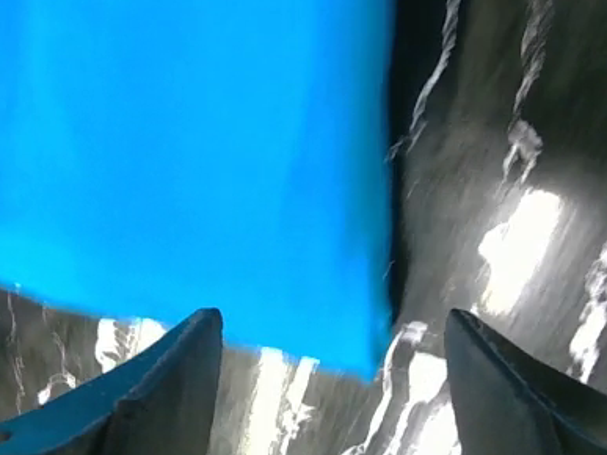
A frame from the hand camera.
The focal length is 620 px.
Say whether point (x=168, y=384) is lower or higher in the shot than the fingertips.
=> lower
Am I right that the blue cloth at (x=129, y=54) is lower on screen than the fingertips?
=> no
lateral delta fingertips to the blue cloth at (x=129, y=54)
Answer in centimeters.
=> 6 cm left
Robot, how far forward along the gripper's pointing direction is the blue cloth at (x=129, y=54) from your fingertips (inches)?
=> 3 in
